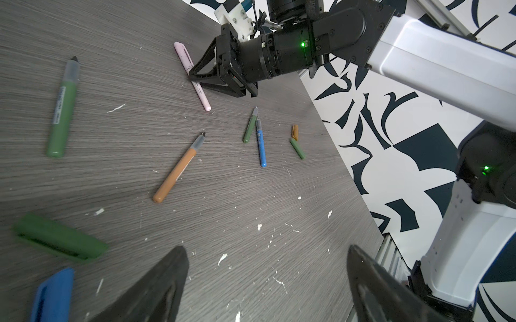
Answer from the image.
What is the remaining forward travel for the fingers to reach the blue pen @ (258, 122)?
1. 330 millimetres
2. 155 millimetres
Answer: 1
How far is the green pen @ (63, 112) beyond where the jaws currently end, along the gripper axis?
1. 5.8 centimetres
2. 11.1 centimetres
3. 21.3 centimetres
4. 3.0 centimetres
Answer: 2
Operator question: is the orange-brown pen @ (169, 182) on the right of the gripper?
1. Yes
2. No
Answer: 2
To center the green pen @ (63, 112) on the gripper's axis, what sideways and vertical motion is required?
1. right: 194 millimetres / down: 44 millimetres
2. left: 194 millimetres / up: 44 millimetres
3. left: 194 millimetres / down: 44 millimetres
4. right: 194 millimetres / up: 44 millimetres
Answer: 2
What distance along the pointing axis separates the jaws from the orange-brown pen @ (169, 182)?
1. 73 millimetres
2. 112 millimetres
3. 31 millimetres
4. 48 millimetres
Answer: 2
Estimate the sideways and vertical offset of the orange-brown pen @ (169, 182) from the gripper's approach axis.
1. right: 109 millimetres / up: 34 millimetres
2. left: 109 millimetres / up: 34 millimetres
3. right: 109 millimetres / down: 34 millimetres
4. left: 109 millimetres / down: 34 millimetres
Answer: 4
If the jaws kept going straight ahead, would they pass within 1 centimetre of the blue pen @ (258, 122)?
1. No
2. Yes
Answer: 1
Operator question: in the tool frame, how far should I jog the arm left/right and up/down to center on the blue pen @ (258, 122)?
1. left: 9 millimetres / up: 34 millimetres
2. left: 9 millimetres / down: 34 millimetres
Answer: 2
